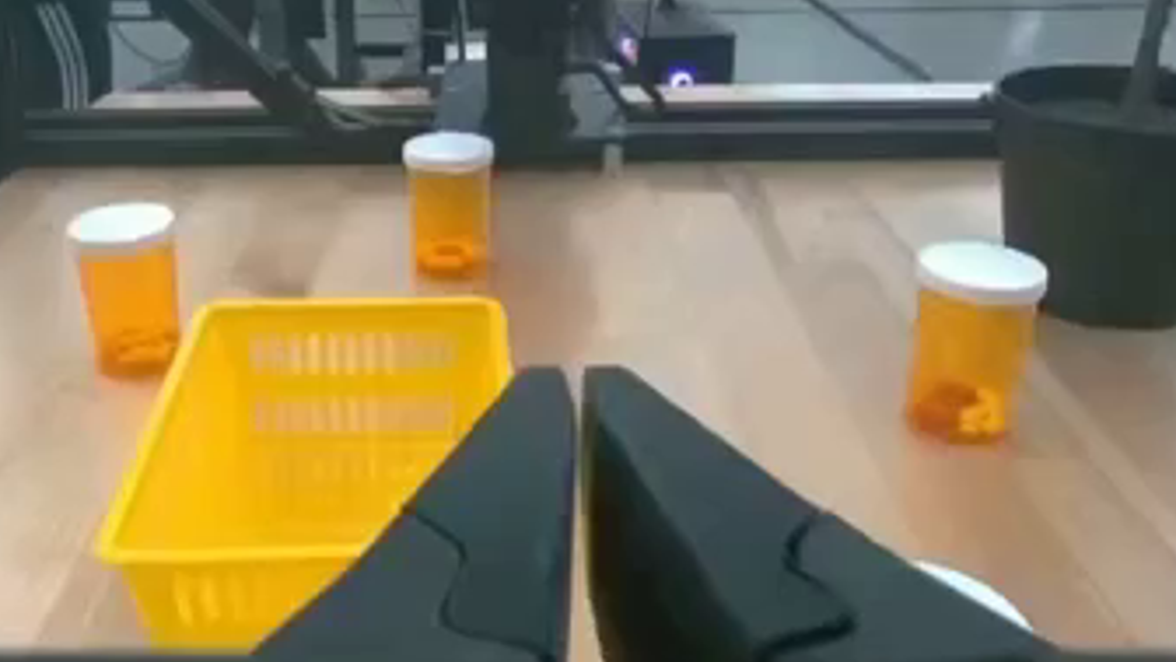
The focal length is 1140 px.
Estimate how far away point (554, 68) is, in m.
0.72
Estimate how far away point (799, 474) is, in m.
0.42
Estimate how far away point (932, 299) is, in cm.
42.8
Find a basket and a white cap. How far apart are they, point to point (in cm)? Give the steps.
Basket: at (327, 394), depth ≈ 41.7 cm
White cap: at (974, 271), depth ≈ 42.5 cm
Offset in the image plane ≈ 24.5 cm
Depth offset = 42.5 − 41.7 = 0.8 cm
Straight-line distance = √(offset in the image plane² + depth offset²) = √(24.5² + 0.8²) = 24.5 cm
